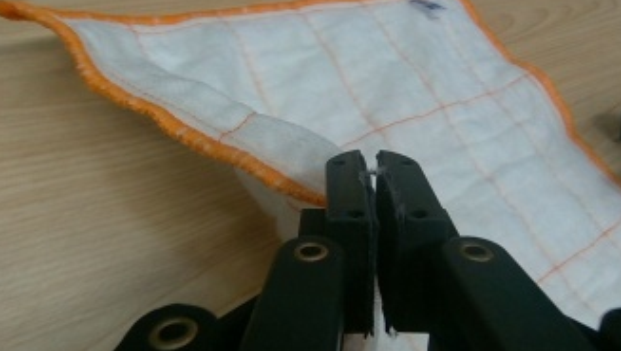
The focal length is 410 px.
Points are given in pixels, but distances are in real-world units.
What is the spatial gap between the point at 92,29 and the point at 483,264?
0.169 m

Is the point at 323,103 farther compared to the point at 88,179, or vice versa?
the point at 323,103

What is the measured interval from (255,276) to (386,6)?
19.4 cm

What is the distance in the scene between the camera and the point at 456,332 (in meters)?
0.065

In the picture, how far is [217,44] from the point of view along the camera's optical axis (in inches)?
7.88

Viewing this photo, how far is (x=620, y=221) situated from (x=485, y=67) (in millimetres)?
115

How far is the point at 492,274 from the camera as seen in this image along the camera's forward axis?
0.206 ft

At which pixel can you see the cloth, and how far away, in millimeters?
[422,88], 224 millimeters

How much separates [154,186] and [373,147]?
0.314ft

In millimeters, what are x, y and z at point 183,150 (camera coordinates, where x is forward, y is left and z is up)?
(164, 50, 10)

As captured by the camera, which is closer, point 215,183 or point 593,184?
point 215,183

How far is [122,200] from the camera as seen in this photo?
147 mm

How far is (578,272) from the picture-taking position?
0.183m

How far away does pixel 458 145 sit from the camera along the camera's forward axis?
20.7 centimetres

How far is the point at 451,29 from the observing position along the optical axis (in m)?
0.264

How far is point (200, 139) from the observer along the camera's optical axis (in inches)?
5.15

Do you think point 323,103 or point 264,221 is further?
point 323,103

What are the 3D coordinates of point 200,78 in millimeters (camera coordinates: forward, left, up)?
(185, 49, 43)
